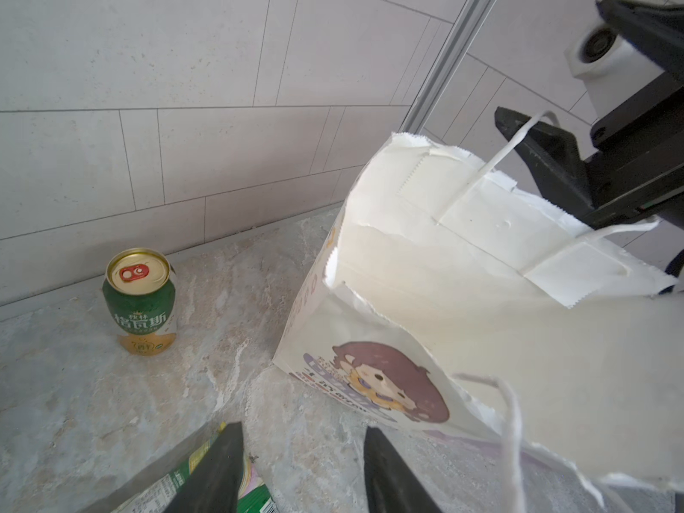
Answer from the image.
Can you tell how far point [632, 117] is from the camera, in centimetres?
23.3
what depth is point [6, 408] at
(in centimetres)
22.7
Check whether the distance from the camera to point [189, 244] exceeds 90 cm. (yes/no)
No.
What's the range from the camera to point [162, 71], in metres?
0.280
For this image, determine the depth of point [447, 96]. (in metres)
0.625
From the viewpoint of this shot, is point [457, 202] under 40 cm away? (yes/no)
Yes.
